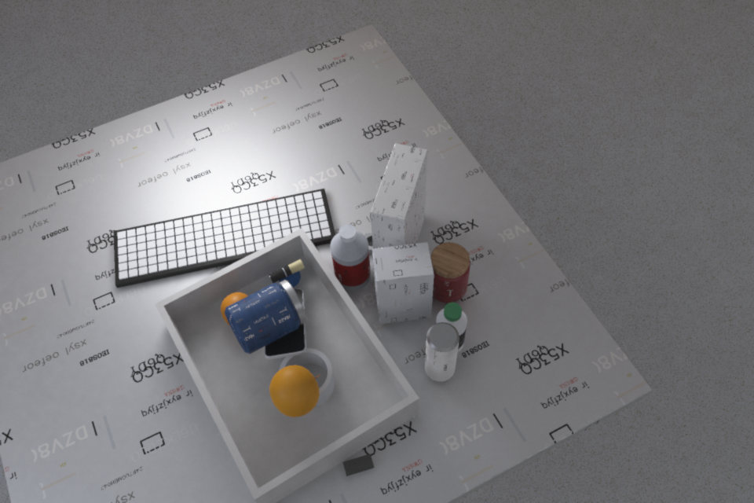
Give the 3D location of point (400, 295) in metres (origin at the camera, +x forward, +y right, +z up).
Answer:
(1.231, 0.040, -0.077)

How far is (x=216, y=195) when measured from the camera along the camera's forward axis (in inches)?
58.58

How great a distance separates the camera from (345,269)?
129.2 centimetres

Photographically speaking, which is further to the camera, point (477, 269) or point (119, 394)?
point (477, 269)

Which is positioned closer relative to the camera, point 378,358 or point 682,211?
point 378,358

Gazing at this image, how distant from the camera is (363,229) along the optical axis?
1.428m

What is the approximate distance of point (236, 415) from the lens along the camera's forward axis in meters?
1.228

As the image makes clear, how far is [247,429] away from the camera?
121.4cm

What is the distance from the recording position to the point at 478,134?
2.421m

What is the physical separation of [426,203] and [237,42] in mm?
1568

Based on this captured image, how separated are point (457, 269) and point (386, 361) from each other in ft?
0.680

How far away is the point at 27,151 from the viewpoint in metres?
2.453

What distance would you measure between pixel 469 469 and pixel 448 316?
253 millimetres

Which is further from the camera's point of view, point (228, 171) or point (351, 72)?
point (351, 72)

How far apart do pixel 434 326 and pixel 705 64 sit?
194.3 cm

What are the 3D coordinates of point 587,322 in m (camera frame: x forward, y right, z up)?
(1.301, 0.385, -0.130)

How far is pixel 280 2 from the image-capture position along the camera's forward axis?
2.824 meters
